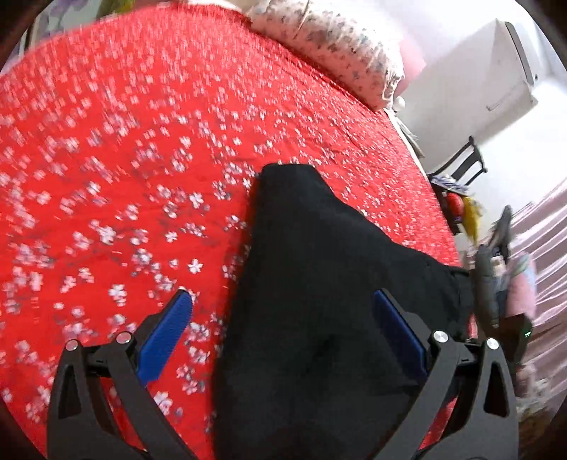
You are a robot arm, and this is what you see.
If I'm looking through this camera, how far away is the point at column 363, row 125?
(1) 94.8 cm
(2) 36.4 cm
(3) 58.7 cm
Answer: (3)
Do you think the point at column 438, row 112 or the point at column 166, row 149 is closer to the camera?
(1) the point at column 166, row 149
(2) the point at column 438, row 112
Answer: (1)
The point at column 166, row 182 or the point at column 327, row 97, farther from camera?
(1) the point at column 327, row 97
(2) the point at column 166, row 182
Answer: (1)
What's the range from the camera to the point at column 387, row 113?
(1) 220.0 cm
(2) 112.6 cm
Answer: (2)
Give the 3D distance separating the point at column 166, row 149 and the point at column 327, row 97.
(1) 330.4 cm
(2) 97.8 cm
(3) 179.8 cm
(4) 53.2 cm
Answer: (4)
